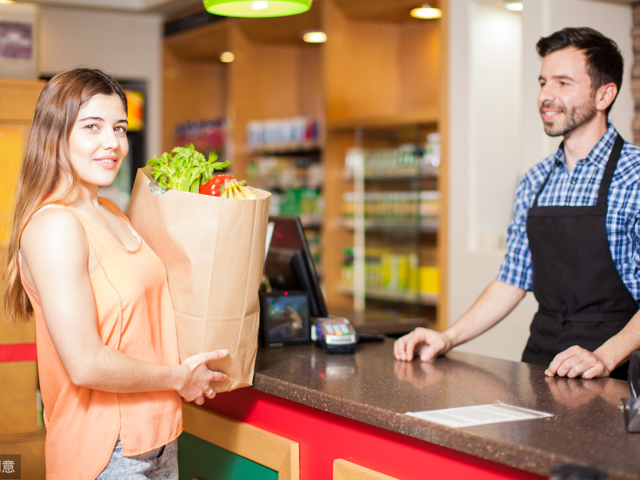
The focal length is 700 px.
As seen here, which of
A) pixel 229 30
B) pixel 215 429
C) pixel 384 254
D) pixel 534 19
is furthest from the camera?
pixel 229 30

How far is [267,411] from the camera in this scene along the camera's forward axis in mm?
2083

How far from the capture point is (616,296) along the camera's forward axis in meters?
2.29

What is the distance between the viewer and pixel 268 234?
276 centimetres

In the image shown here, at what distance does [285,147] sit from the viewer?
256 inches

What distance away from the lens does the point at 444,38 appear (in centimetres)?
472

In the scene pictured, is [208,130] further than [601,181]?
Yes

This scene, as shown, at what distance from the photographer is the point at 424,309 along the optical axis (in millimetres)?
5946

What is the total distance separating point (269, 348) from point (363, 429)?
0.79 metres

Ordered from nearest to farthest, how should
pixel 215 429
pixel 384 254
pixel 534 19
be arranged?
pixel 215 429, pixel 534 19, pixel 384 254

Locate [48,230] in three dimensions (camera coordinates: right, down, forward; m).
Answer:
(-0.59, -0.02, 1.51)

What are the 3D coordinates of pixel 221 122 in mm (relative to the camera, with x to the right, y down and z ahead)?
(-1052, -1260, 7428)

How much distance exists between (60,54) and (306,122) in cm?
272

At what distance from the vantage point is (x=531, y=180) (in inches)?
102

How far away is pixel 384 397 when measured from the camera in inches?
68.7

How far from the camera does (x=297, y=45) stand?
7279 millimetres

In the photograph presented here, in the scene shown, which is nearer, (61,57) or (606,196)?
(606,196)

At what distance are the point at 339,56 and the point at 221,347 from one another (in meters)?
4.49

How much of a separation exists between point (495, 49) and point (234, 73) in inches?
119

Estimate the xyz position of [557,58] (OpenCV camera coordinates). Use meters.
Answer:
(0.82, -0.62, 2.40)

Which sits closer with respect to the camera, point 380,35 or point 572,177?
point 572,177

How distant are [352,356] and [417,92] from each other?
423 cm

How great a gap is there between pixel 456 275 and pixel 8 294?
11.2ft
